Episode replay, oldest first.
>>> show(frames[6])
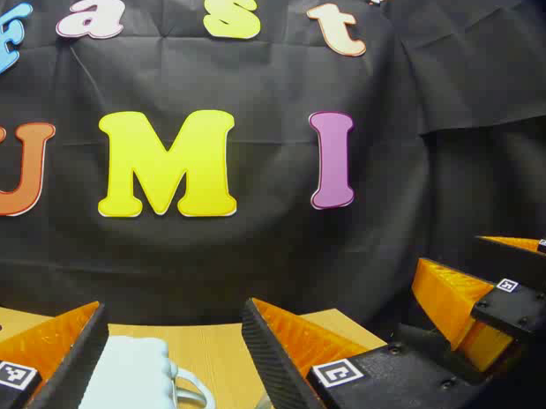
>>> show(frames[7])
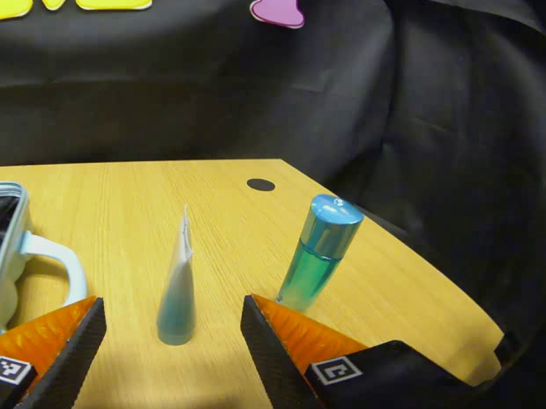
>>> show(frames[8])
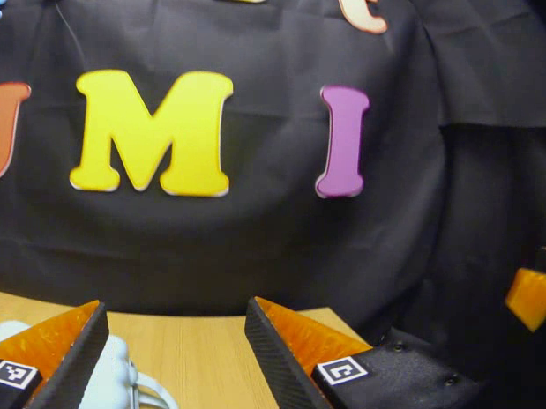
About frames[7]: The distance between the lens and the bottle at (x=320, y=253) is 0.18 meters.
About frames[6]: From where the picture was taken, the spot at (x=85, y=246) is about 0.56 meters away.
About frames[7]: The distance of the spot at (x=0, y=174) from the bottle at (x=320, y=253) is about 0.54 meters.
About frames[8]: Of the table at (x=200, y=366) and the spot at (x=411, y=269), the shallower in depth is the table at (x=200, y=366).
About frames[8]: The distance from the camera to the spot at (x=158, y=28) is 0.46 meters.
